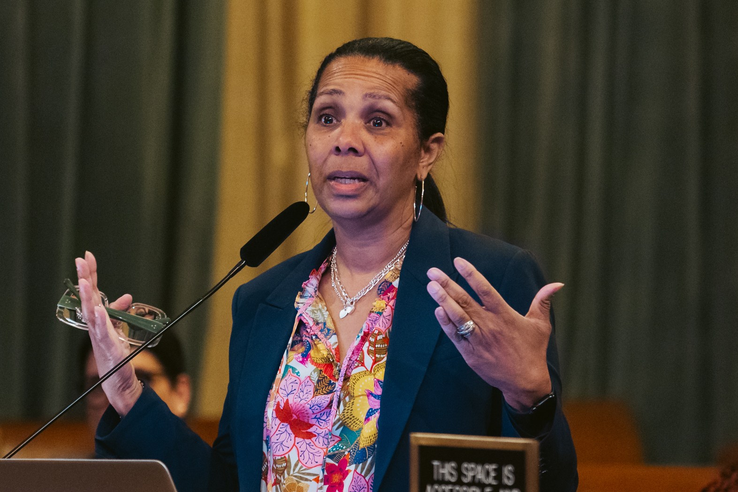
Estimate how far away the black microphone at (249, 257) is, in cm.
470.1
